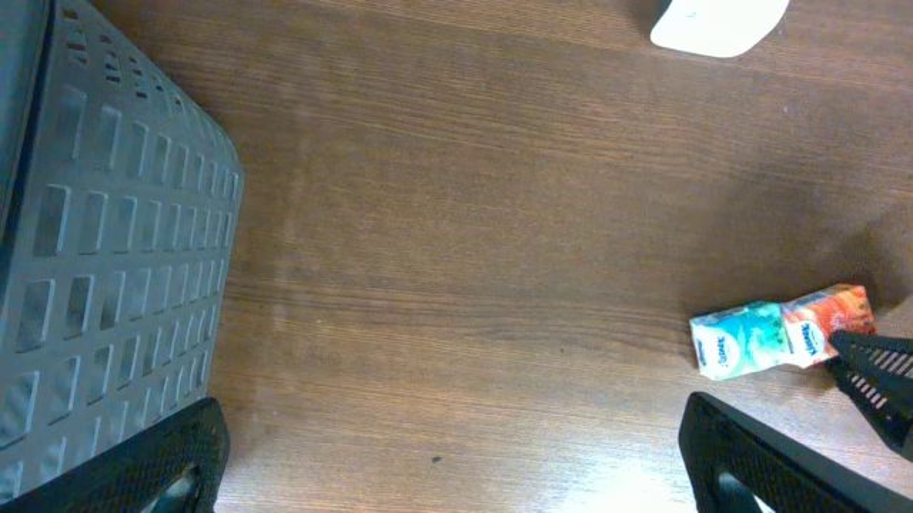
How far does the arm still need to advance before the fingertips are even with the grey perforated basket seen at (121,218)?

13.4 centimeters

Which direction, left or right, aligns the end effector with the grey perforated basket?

left

